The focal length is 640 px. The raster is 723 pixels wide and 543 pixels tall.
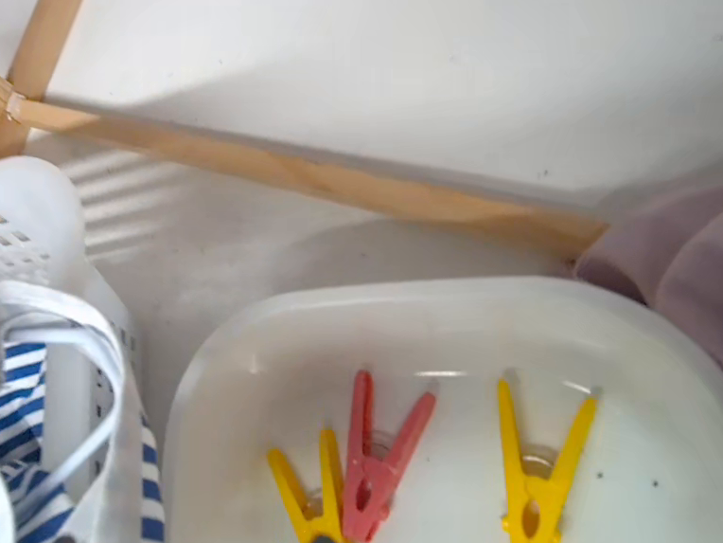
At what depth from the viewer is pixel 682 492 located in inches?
9.44

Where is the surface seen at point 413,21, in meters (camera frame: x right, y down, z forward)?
(0.022, -0.111, 0.310)

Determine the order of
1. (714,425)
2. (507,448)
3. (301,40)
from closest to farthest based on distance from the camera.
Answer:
(714,425) < (507,448) < (301,40)

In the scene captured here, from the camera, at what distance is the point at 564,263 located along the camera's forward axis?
267 mm

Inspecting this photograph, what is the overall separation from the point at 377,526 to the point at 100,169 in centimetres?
22.1

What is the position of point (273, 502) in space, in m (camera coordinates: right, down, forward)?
(-0.037, 0.084, 0.260)

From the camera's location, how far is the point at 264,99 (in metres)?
0.32

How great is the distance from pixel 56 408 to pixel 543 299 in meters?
0.14

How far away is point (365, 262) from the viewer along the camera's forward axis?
0.936ft

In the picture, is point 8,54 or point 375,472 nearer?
point 375,472

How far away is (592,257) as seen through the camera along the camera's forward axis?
0.24 m

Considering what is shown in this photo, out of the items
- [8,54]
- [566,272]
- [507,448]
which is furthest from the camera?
[8,54]

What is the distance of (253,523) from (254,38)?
0.22 meters

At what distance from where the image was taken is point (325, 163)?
29.1 cm

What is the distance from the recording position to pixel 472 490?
0.25 metres

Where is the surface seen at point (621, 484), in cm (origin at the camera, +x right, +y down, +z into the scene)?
(7.7, 6.2, 24.3)

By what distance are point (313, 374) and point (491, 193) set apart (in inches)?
3.91

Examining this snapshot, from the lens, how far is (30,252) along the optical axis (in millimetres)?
242

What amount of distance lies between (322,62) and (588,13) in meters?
0.11

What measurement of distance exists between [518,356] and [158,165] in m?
0.20

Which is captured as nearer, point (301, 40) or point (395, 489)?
point (395, 489)

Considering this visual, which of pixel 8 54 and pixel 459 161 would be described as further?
pixel 8 54

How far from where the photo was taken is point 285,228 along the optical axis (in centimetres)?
29.8
